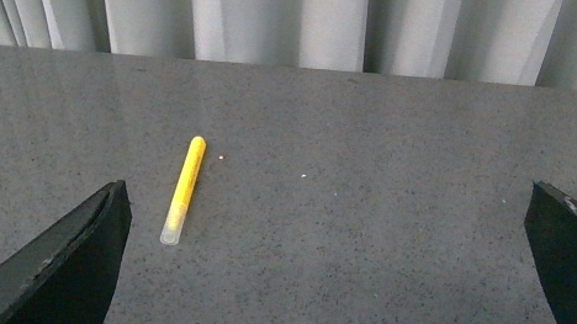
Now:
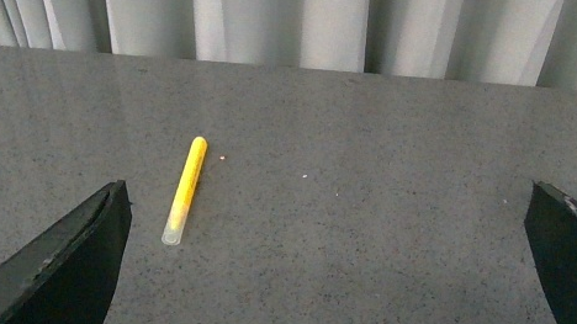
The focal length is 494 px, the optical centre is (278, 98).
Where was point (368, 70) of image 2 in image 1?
[367, 70]
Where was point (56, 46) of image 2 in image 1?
[54, 45]
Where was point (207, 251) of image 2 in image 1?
[206, 251]
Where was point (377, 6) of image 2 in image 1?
[376, 6]
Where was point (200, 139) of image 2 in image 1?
[199, 139]
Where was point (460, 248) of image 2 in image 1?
[459, 247]
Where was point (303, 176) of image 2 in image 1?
[302, 176]
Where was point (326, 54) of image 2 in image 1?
[325, 54]
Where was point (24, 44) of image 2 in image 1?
[22, 44]
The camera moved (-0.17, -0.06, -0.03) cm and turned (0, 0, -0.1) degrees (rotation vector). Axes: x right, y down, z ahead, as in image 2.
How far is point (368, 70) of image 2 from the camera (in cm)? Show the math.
In image 1: (367, 70)
Lens distortion: small
With the camera's turn undone = (367, 70) rotated by (0, 0, 0.1) degrees = (367, 70)
Parallax in x = 367 - 368 = -1 px, too small to triangulate
Depth: about 71.1 cm
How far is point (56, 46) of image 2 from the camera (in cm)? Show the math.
In image 1: (54, 45)
Lens distortion: small
With the camera's turn undone = (54, 45) rotated by (0, 0, 0.1) degrees = (54, 45)
Parallax in x = 54 - 56 = -2 px, too small to triangulate
Depth: about 70.0 cm
